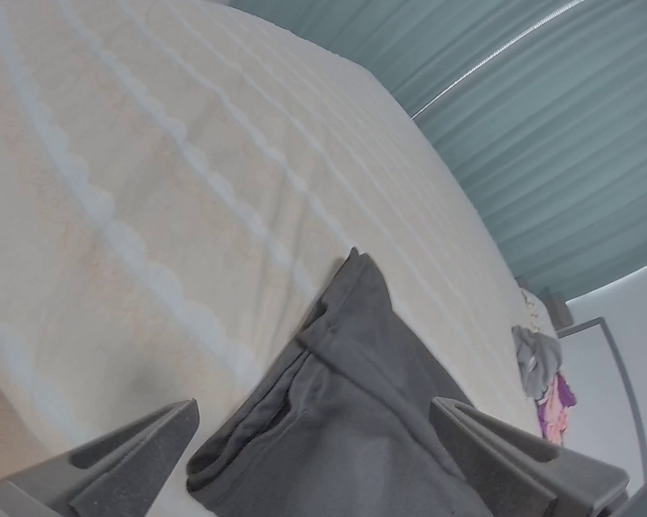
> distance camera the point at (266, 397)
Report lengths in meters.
0.120 meters.
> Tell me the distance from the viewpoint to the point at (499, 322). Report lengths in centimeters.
55.7 centimeters.
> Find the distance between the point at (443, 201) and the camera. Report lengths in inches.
25.1 inches.
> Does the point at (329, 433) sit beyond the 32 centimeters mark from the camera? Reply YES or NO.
NO.
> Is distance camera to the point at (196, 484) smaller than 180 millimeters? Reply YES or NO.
YES.
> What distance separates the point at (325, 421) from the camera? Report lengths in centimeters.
13.2 centimeters.
